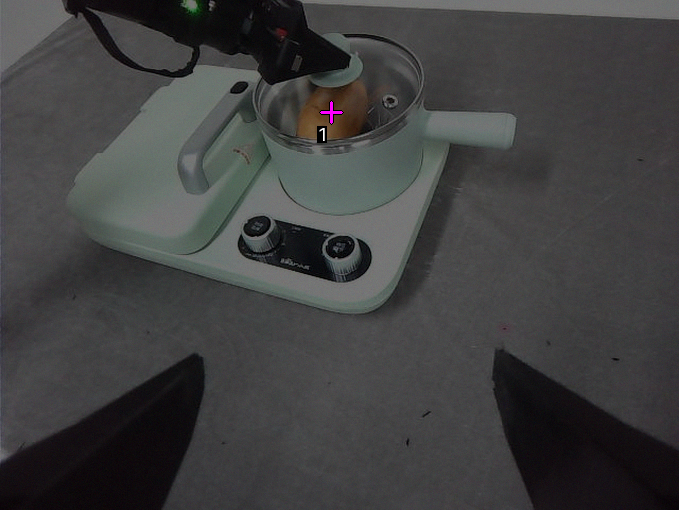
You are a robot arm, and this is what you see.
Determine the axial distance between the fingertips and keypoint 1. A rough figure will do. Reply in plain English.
Close to 14 inches.

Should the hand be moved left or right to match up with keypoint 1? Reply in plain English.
My answer: left.

